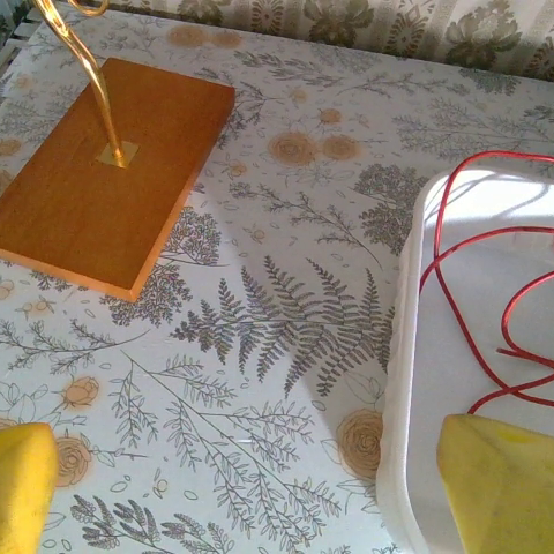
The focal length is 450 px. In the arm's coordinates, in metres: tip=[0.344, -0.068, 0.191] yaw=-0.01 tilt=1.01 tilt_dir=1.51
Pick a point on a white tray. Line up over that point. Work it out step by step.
White tray: at (438, 380)
Spot straight below the gripper: (222, 512)
Gap right in the image ≈ 0.134 m
Gap up in the image ≈ 0.071 m
Image right, in the arm's axes = (cos(yaw), sin(yaw)) = (cos(-0.01), sin(-0.01)) = (1.000, -0.010)
Image up, in the arm's axes = (-sin(yaw), cos(yaw)) = (0.010, 1.000)
Move = gap right × image right + gap up × image up = 0.134 × (1.000, -0.010) + 0.071 × (0.010, 1.000) = (0.135, 0.070) m
Target = tip + move = (0.344, -0.068) + (0.135, 0.070) = (0.479, 0.002) m
Length of the move = √(0.135² + 0.070²) = 0.152 m
Lined up before moving (within 0.02 m)? 0.152 ≥ 0.02, so no
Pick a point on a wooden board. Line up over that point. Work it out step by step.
Wooden board: at (87, 222)
Spot straight below the gripper: (222, 512)
Gap right in the image ≈ -0.096 m
Gap up in the image ≈ 0.178 m
Image right, in the arm's axes = (cos(yaw), sin(yaw)) = (cos(-0.01), sin(-0.01)) = (1.000, -0.010)
Image up, in the arm's axes = (-sin(yaw), cos(yaw)) = (0.010, 1.000)
Move = gap right × image right + gap up × image up = -0.096 × (1.000, -0.010) + 0.178 × (0.010, 1.000) = (-0.094, 0.179) m
Target = tip + move = (0.344, -0.068) + (-0.094, 0.179) = (0.250, 0.111) m
Length of the move = √((-0.094)² + 0.179²) = 0.202 m
Lined up before moving (within 0.02 m)? 0.202 ≥ 0.02, so no
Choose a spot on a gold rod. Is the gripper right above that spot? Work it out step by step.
Gold rod: at (89, 60)
Spot straight below the gripper: (222, 512)
Gap right in the image ≈ -0.086 m
Gap up in the image ≈ 0.240 m
Image right, in the arm's axes = (cos(yaw), sin(yaw)) = (cos(-0.01), sin(-0.01)) = (1.000, -0.010)
Image up, in the arm's axes = (-sin(yaw), cos(yaw)) = (0.010, 1.000)
Move = gap right × image right + gap up × image up = -0.086 × (1.000, -0.010) + 0.240 × (0.010, 1.000) = (-0.084, 0.241) m
Target = tip + move = (0.344, -0.068) + (-0.084, 0.241) = (0.260, 0.173) m
Length of the move = √((-0.084)² + 0.241²) = 0.255 m
Lined up (within 0.02 m)? 0.255 ≥ 0.02, so no
